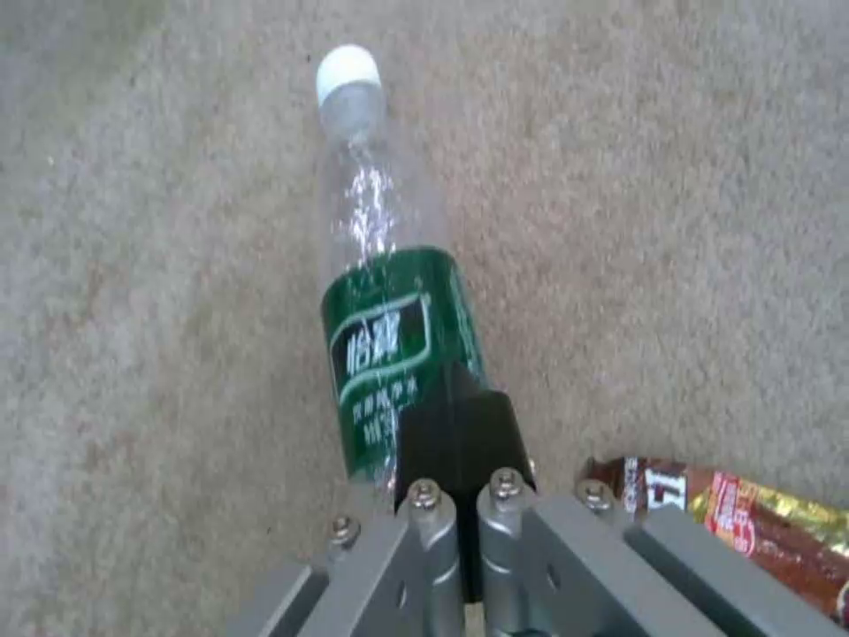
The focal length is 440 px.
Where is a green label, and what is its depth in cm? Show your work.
Pixel: (396, 312)
Edges: (332, 374), (476, 343)
Span in pixels = √((476 − 332)² + (374 − 343)²) = 147 px
True span ≈ 5.2 cm
Depth = focal length × true span ÷ span in pixels = 440 × 5.2 ÷ 147 = 15.6 cm
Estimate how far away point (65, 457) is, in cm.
19.6
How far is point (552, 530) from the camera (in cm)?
6.9
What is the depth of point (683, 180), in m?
0.223
